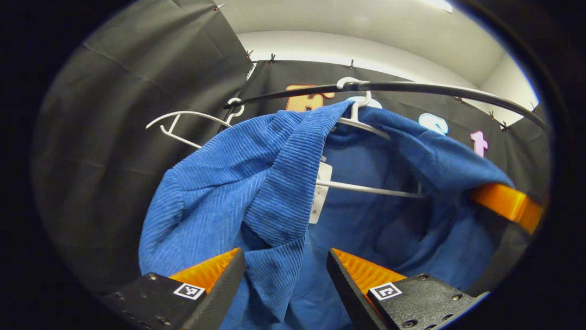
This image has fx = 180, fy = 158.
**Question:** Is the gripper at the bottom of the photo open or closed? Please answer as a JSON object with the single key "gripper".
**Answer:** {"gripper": "open"}

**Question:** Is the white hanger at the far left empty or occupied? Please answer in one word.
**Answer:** Empty

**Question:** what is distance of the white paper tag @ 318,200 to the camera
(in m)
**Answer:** 0.213

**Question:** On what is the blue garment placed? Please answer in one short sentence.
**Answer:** The blue garment is on a white hanger.

